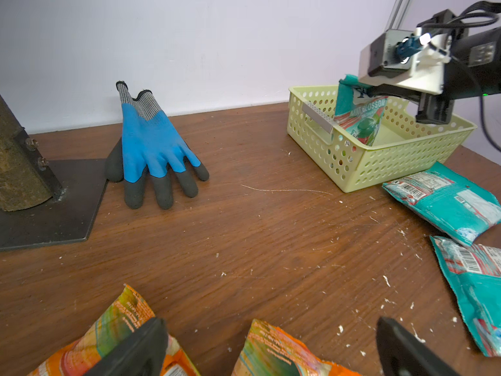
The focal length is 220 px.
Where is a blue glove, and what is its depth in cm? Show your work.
Location: (152, 148)
Endpoints: (106, 175), (173, 126)
Span in the image = √((173 − 106)² + (175 − 126)²) = 83 px
Real span ≈ 12.3 cm
Depth = focal length × real span ÷ span in the image = 220 × 12.3 ÷ 83 = 32.6 cm
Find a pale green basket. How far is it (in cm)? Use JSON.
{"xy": [409, 145], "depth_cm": 32.8}
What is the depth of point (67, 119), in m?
0.394
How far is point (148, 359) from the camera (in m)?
0.079
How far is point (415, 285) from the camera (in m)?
0.253
